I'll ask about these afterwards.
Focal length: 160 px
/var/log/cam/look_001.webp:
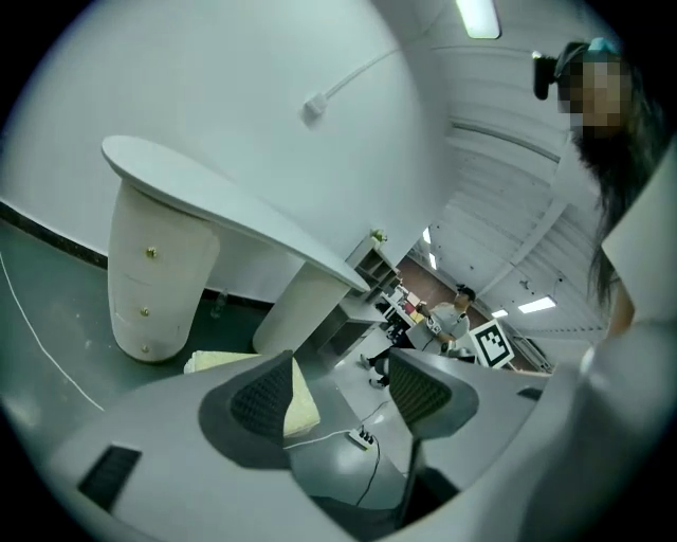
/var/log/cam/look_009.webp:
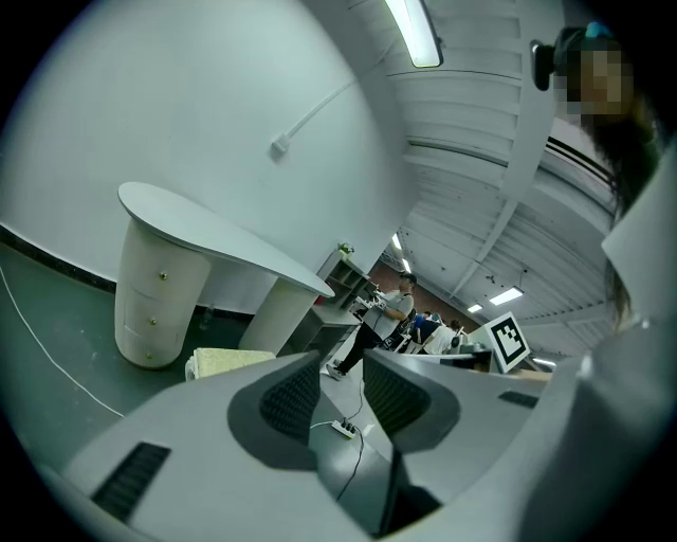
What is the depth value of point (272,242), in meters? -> 1.148
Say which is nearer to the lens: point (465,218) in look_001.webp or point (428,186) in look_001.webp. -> point (428,186) in look_001.webp
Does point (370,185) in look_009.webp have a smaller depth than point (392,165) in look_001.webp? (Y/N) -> N
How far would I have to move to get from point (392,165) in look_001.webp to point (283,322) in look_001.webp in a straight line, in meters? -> 1.386
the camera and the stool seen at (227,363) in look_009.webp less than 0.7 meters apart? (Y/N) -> Y
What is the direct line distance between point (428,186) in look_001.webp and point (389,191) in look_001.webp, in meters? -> 0.688
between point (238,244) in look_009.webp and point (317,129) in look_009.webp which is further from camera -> point (317,129) in look_009.webp
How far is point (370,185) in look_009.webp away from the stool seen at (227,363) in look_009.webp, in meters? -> 1.771
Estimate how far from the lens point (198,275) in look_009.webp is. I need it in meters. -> 0.509
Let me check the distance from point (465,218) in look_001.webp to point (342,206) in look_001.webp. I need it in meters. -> 2.505
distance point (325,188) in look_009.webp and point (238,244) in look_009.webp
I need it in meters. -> 0.876
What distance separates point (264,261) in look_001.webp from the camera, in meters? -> 1.015
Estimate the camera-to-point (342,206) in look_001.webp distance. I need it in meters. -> 1.123
